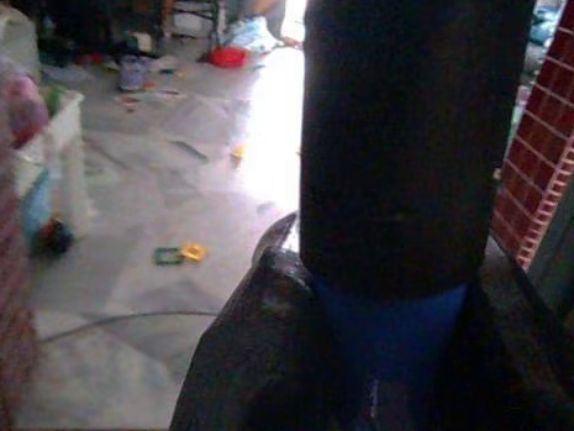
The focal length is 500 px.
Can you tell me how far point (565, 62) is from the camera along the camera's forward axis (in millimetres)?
775

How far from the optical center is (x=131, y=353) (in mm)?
1107

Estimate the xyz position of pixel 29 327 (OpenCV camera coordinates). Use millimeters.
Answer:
(-479, 209, 983)

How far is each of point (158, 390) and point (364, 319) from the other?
106.2 cm

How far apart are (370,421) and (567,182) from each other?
2.695 ft

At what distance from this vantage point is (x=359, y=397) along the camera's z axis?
71 millimetres

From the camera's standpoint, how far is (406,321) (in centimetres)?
6.3

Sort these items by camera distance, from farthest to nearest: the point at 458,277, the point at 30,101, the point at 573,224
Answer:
the point at 30,101 > the point at 573,224 > the point at 458,277

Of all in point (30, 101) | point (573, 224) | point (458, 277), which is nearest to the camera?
point (458, 277)

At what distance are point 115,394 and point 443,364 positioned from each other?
3.503 ft

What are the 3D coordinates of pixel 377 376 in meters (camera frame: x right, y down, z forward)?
(0.012, 0.022, 0.068)

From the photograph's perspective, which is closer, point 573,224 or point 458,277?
point 458,277

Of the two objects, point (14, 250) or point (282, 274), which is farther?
point (14, 250)

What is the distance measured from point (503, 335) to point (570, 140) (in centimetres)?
81.8

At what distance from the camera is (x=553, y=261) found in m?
0.823

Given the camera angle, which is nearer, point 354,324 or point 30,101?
point 354,324

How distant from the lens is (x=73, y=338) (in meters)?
1.124

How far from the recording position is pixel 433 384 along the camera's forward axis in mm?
70

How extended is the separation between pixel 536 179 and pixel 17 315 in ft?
3.048

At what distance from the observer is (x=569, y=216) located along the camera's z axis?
780mm

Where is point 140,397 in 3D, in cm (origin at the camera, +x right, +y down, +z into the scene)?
(-28.6, 35.6, 102.1)

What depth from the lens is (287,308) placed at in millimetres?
64
